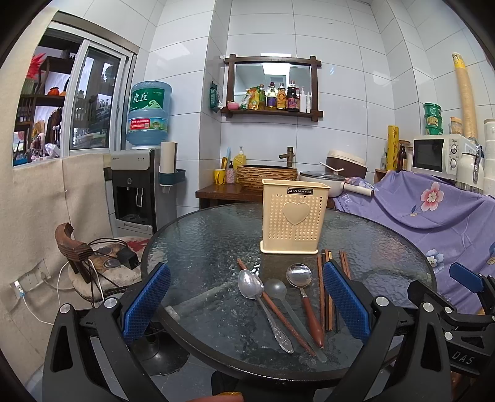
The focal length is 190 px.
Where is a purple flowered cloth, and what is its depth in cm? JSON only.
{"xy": [408, 201], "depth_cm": 76.8}
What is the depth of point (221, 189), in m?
1.173
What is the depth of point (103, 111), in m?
0.808
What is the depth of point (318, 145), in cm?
132.7
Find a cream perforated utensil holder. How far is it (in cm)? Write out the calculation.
Pixel: (294, 207)
Endpoints: (262, 216), (323, 218)
Apparent size = sqrt((323 - 262)^2 + (218 - 216)^2) = 61 px
True size ≈ 13.1 cm
Depth = focal length * true size / apparent size = 190 * 13.1 / 61 = 40.8 cm
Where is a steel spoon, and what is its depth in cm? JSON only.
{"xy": [250, 285], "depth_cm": 27.1}
